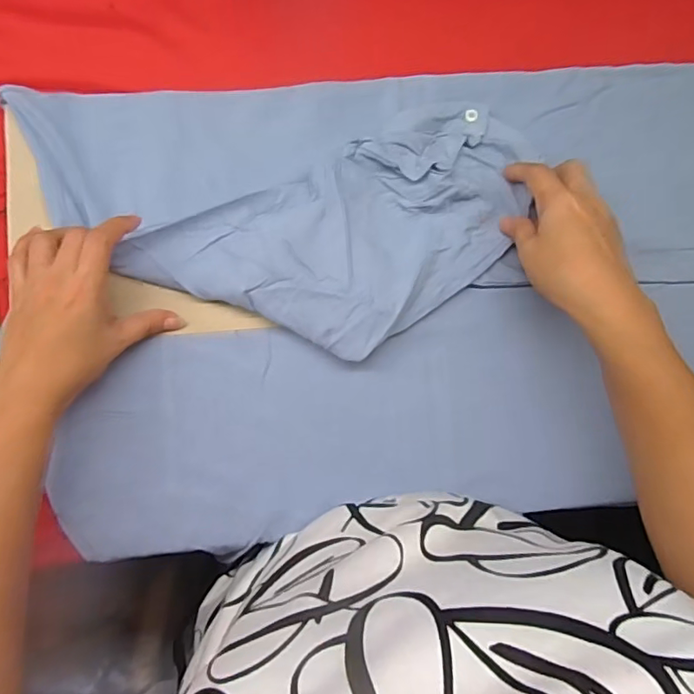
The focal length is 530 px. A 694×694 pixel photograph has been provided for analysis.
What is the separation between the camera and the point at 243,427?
0.414m

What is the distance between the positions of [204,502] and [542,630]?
0.263 m

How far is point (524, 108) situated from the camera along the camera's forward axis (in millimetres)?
456

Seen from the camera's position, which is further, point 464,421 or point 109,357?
point 464,421

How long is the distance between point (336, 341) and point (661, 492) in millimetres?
235

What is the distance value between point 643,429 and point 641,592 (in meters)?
0.159

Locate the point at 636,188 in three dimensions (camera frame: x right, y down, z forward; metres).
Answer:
(0.252, -0.141, 0.475)

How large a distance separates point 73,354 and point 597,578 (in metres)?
0.325

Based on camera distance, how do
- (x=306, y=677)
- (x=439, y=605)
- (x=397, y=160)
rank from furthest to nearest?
(x=397, y=160) > (x=439, y=605) > (x=306, y=677)

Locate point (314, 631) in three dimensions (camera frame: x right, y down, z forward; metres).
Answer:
(-0.015, 0.119, 0.227)

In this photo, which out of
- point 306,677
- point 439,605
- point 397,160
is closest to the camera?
point 306,677

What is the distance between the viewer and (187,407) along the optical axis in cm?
40.5

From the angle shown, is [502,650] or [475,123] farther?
[475,123]

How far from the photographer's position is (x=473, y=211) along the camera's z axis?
1.389 feet

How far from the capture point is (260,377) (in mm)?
418

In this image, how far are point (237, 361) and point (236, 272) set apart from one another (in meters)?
0.070

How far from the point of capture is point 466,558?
26.9 cm

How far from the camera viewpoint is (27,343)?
1.109ft

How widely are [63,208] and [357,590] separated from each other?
1.159 ft

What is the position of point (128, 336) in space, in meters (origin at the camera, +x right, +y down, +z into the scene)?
(-0.162, -0.008, 0.380)

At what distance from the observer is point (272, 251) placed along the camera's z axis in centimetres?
39.8

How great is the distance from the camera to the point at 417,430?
0.424 meters
